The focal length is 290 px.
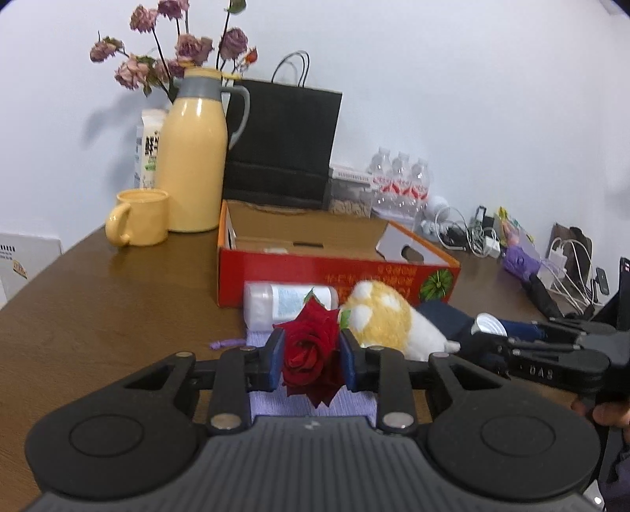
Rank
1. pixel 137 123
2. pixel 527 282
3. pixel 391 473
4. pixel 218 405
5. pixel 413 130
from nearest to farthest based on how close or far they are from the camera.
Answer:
pixel 391 473, pixel 218 405, pixel 527 282, pixel 137 123, pixel 413 130

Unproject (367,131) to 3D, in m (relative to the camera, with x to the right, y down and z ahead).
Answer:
(0.146, -0.356, 0.733)

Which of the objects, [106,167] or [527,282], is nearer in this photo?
[527,282]

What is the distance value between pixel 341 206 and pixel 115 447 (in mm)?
665

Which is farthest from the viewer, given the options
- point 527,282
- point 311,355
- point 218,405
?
point 527,282

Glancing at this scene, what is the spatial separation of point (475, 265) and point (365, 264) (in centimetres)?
48.0

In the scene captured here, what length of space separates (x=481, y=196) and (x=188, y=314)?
3.100 feet

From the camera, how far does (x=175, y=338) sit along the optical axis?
0.816 ft

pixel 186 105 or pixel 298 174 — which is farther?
pixel 298 174

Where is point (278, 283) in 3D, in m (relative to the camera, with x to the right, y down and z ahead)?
(-0.038, 0.022, 0.314)

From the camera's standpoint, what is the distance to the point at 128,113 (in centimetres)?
60.7

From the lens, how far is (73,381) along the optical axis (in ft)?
0.531

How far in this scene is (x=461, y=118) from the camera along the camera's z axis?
29.38 inches

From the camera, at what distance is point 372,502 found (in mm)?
36

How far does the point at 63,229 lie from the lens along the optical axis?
2.229 feet

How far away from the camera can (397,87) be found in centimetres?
69.1

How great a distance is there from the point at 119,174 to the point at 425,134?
88.1cm

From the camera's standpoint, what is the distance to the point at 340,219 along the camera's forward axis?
545 mm

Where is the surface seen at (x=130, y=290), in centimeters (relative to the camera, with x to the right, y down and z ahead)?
(-21.6, 3.3, 30.0)

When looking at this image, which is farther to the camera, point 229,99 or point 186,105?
point 229,99

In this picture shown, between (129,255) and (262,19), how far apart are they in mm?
665

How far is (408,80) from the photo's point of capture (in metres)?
0.685

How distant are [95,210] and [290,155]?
60.3 centimetres
